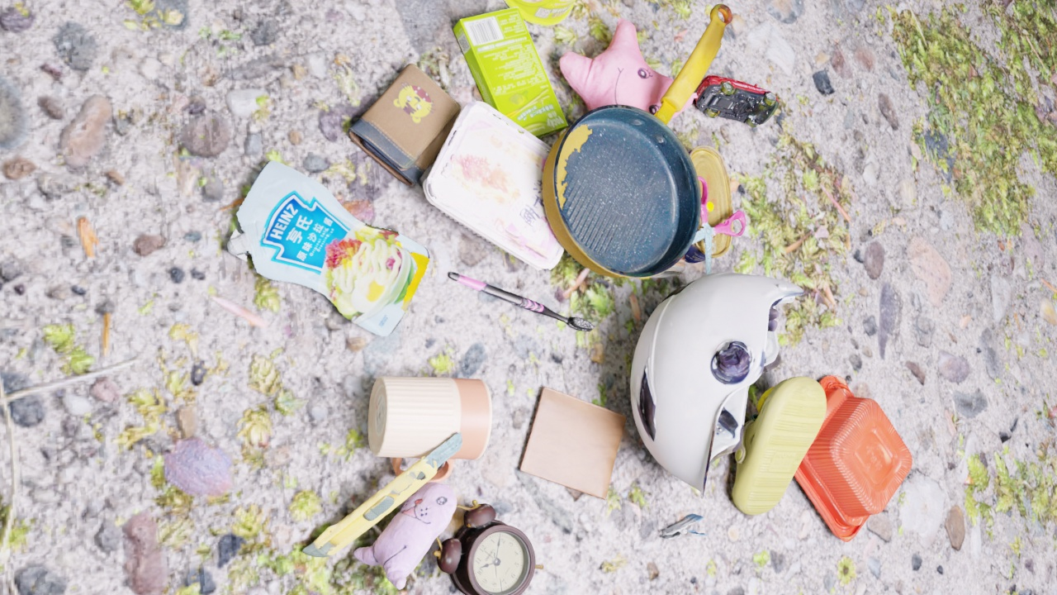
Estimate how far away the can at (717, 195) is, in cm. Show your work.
Opposite edges: (698, 145), (724, 255)
Actual span ~ 14.6 cm
Span in pixels = sqrt((724 - 698)**2 + (255 - 145)**2) = 113 px
Focal length ~ 760 px
Depth = focal length * actual span / span in pixels = 760 * 14.6 / 113 = 98.2 cm
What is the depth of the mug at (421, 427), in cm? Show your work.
Opposite edges: (367, 422), (492, 422)
Actual span ~ 12.6 cm
Span in pixels = 492 - 367 = 125 px
Depth = focal length * actual span / span in pixels = 760 * 12.6 / 125 = 76.6 cm
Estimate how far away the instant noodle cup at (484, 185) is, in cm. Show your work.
Opposite edges: (428, 169), (563, 254)
Actual span ~ 17.9 cm
Span in pixels = sqrt((563 - 428)**2 + (254 - 169)**2) = 160 px
Depth = focal length * actual span / span in pixels = 760 * 17.9 / 160 = 85.0 cm
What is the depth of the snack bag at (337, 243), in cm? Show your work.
Opposite edges: (240, 204), (412, 299)
Actual span ~ 19.9 cm
Span in pixels = sqrt((412 - 240)**2 + (299 - 204)**2) = 196 px
Depth = focal length * actual span / span in pixels = 760 * 19.9 / 196 = 77.2 cm
